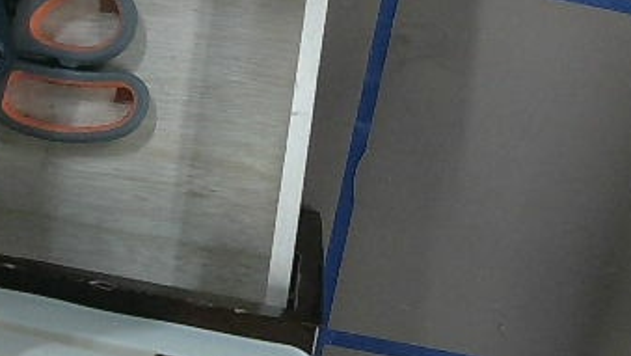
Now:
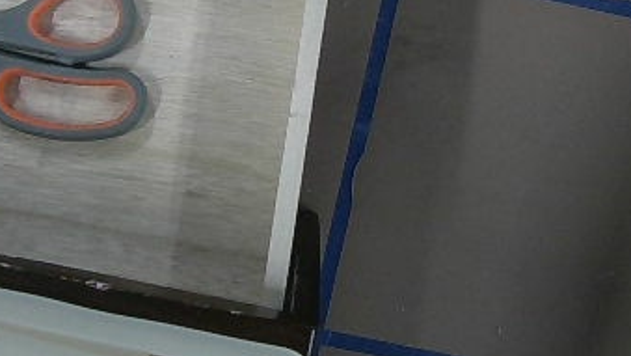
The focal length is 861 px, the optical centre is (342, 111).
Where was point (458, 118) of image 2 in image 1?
[459, 116]
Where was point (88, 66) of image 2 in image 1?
[90, 68]
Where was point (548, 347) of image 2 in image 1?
[551, 344]
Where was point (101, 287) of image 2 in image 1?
[105, 287]
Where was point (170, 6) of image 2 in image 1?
[170, 7]
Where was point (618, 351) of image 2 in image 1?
[621, 347]
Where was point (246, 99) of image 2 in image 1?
[247, 99]
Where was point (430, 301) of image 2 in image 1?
[433, 299]
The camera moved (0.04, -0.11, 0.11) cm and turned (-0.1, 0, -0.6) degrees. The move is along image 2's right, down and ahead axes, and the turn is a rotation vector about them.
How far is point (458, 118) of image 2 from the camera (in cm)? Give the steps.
Same point in image 1: (459, 116)
Lens distortion: small
With the camera's turn undone = (459, 116) rotated by (0.1, 0, 0.6) degrees = (459, 116)
Disparity in y = 116 - 118 = -2 px, too small to triangulate
Depth by eye ≈ 52.9 cm
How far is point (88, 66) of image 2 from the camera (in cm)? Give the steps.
Same point in image 1: (90, 68)
Lens distortion: small
With the camera's turn undone = (90, 68) rotated by (0.1, 0, 0.6) degrees = (90, 64)
Disparity in x = 90 - 88 = 2 px, too small to triangulate
Depth by eye ≈ 40.8 cm
